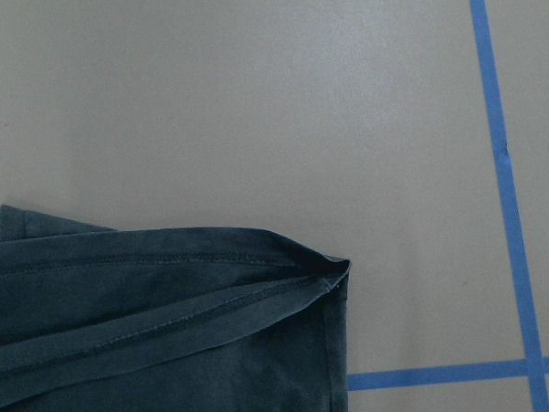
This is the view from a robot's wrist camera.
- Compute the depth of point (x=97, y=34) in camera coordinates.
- Roughly 29.4cm from the viewpoint.
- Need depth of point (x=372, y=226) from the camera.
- The camera is 26.8cm from point (x=372, y=226).
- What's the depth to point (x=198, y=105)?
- About 28.4cm.
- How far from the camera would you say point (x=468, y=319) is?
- It's about 25.7cm away.
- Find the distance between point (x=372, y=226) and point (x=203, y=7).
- They're about 18.8cm apart.
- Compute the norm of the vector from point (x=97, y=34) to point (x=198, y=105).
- Close to 9.0cm.
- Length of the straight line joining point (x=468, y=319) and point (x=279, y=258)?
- I get 12.1cm.
